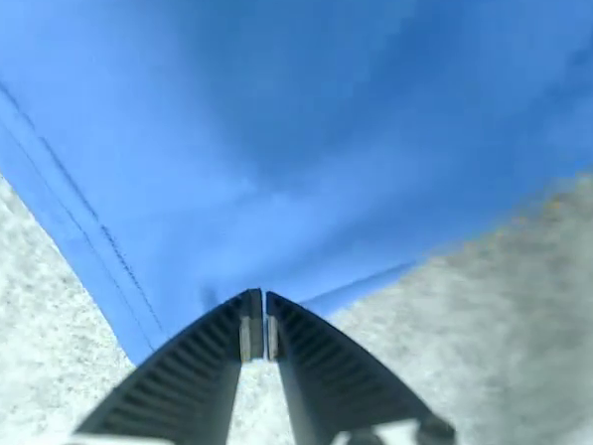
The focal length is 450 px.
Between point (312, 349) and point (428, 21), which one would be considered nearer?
point (312, 349)

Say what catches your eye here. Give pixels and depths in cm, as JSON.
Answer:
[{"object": "blue cloth", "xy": [320, 136], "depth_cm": 15.9}]

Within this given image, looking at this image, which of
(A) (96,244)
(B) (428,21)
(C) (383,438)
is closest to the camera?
(C) (383,438)

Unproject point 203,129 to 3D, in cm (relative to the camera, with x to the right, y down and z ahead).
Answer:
(-3.3, -3.3, 15.8)

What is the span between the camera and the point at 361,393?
89 millimetres

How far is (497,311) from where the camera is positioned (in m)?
0.193

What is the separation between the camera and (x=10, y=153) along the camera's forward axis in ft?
0.520

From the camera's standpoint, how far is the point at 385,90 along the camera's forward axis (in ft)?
0.512

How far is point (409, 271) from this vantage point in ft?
0.604

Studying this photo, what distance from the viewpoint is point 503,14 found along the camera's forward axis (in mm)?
146

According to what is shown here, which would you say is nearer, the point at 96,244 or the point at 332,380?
the point at 332,380

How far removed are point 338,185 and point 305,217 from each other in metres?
0.016

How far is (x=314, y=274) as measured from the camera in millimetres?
169

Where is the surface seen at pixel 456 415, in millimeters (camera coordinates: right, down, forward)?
(76, 92, 215)

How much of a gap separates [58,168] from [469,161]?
0.480 ft

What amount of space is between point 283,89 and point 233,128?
22 mm

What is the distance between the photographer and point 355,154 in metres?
0.157

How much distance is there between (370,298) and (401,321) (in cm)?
1.8
